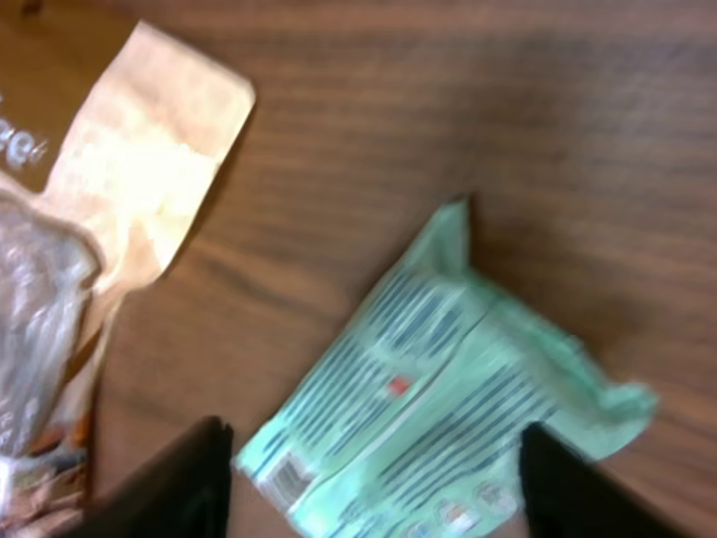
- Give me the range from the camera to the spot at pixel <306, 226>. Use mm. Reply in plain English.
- The range from the camera to the spot at pixel <306, 226> is 165 mm.
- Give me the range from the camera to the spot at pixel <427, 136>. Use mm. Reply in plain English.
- The range from the camera to the spot at pixel <427, 136> is 146 mm.
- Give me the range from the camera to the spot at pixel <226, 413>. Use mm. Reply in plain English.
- The range from the camera to the spot at pixel <226, 413> is 192 mm.
